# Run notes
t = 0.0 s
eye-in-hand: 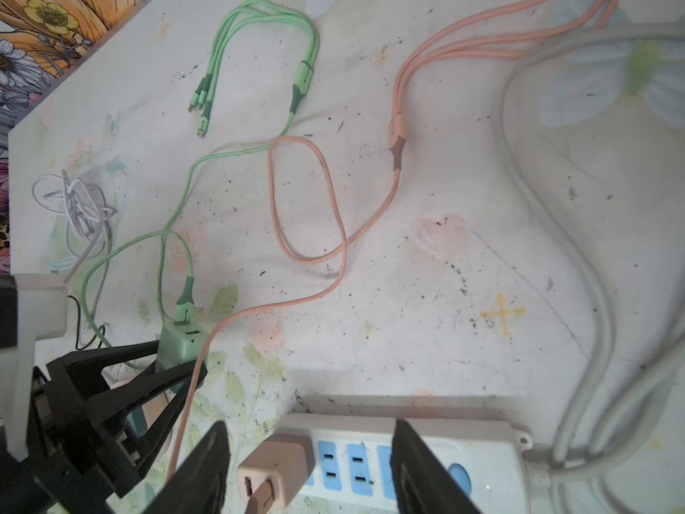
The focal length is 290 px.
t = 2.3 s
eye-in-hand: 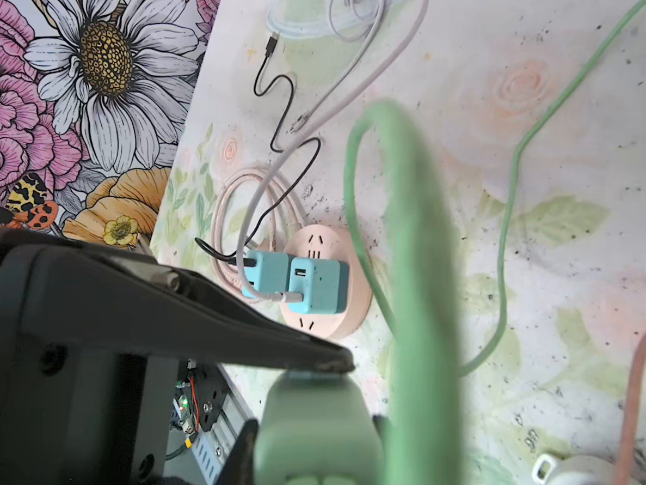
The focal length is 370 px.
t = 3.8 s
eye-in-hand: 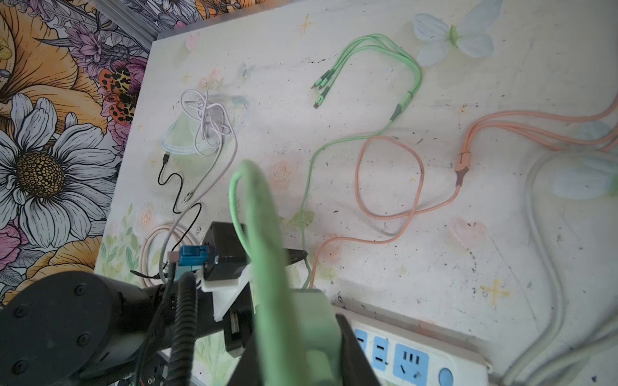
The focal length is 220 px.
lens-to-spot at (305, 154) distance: 369mm
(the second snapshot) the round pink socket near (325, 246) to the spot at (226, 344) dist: 243mm
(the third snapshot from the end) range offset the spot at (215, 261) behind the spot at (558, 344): 111mm
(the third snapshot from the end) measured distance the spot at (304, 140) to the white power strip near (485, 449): 259mm
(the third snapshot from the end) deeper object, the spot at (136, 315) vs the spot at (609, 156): the spot at (136, 315)
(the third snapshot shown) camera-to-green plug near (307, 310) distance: 81mm
